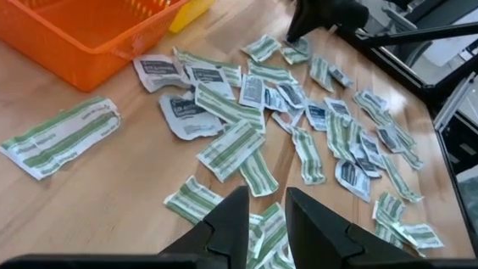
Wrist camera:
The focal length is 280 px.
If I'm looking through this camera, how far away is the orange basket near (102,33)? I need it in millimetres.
Measured from the camera, the orange basket near (102,33) is 279 millimetres away.
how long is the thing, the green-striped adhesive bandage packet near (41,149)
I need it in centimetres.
The estimated length of the green-striped adhesive bandage packet near (41,149) is 8.1 centimetres.
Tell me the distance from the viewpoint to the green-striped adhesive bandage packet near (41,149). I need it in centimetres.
In camera coordinates, the green-striped adhesive bandage packet near (41,149) has a depth of 19.1 centimetres.
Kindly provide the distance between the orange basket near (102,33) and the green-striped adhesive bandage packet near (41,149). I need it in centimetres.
A straight line from the orange basket near (102,33) to the green-striped adhesive bandage packet near (41,149) would be 15.0 centimetres long.
